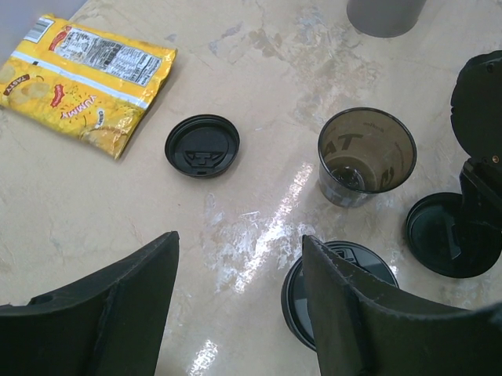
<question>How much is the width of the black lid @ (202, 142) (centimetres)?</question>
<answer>Just about 9.1 centimetres.</answer>
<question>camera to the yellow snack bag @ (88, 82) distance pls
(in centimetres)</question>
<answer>Roughly 41.0 centimetres from the viewpoint.</answer>
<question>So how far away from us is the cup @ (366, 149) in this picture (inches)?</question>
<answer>Close to 13.4 inches.</answer>
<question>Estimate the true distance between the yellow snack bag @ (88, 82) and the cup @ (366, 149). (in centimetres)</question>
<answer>About 37.2 centimetres apart.</answer>
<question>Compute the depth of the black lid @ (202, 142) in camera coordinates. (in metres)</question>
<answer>About 0.391 metres.</answer>
